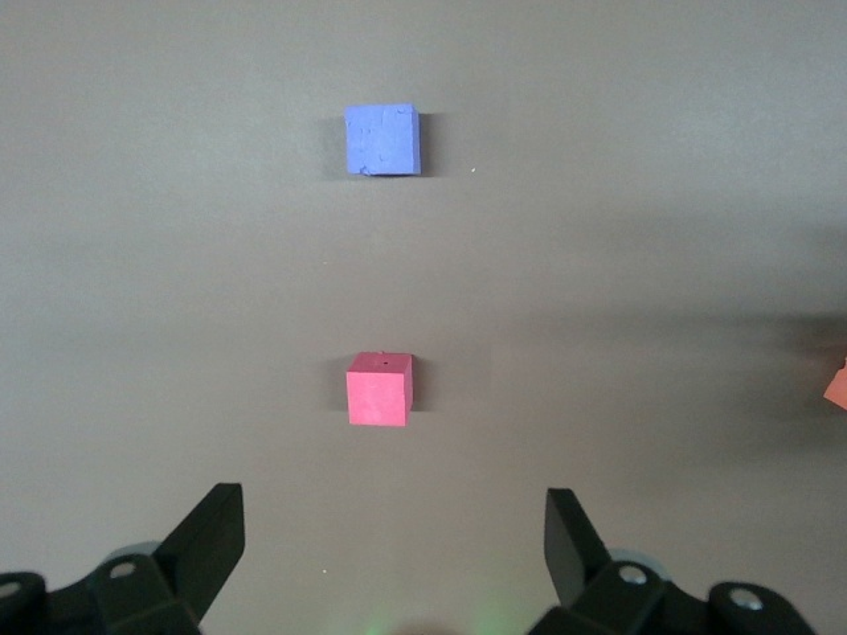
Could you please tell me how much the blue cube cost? I can't tell the blue cube's price from the photo.
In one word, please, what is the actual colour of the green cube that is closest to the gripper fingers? Pink
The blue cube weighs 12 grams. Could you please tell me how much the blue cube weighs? The blue cube weighs 12 grams.
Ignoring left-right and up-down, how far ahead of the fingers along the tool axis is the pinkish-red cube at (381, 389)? Around 355mm
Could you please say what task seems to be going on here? Picking up or arranging cubes
